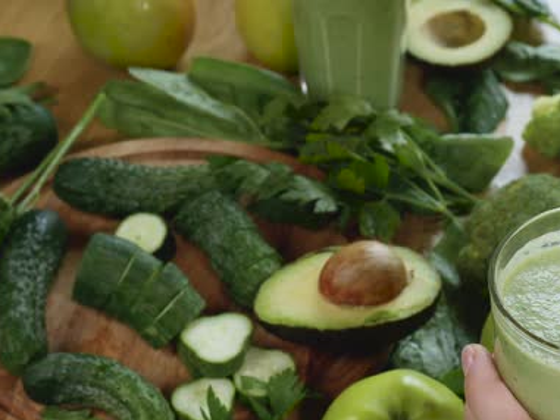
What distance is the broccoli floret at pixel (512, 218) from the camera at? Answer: about 0.796 metres
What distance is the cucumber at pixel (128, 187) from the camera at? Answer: about 0.859 metres
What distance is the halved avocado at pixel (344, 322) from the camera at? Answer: about 0.772 metres
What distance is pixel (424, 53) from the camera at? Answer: about 0.946 metres
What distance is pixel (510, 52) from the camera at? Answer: about 0.966 metres
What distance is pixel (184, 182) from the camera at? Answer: about 0.863 metres
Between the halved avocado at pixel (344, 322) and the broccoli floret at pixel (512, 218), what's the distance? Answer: about 0.109 metres
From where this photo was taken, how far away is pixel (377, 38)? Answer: about 0.900 metres
